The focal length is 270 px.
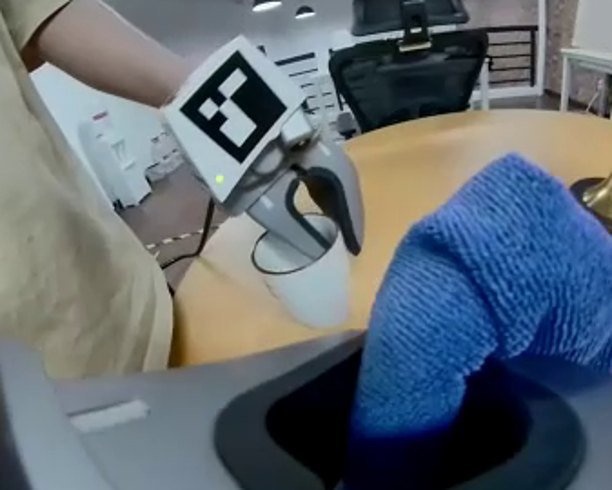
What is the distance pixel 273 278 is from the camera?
0.24 m

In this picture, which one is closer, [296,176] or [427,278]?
[427,278]

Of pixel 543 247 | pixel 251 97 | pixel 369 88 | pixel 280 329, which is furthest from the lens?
pixel 369 88

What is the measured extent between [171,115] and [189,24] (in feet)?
17.63

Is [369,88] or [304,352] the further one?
[369,88]

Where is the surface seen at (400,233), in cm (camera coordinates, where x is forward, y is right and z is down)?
(34.0, 11.9, -1.3)

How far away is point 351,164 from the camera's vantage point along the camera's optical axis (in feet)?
0.79

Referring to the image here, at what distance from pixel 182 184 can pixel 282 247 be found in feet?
11.33

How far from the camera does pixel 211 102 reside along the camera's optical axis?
0.16 meters

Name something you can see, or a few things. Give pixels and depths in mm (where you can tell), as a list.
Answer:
- white mug (293, 271)
- blue cloth (505, 267): 57 mm

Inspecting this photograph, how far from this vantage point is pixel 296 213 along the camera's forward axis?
0.775ft

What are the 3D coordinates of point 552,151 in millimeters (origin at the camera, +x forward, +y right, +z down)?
(341, 438, -162)

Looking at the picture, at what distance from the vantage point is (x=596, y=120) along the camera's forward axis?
358mm

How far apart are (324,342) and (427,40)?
0.81 meters

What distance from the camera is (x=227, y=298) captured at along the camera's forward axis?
363 millimetres

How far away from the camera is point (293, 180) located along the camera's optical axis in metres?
0.23

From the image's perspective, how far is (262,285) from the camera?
0.36m

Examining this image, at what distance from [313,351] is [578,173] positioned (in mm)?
471
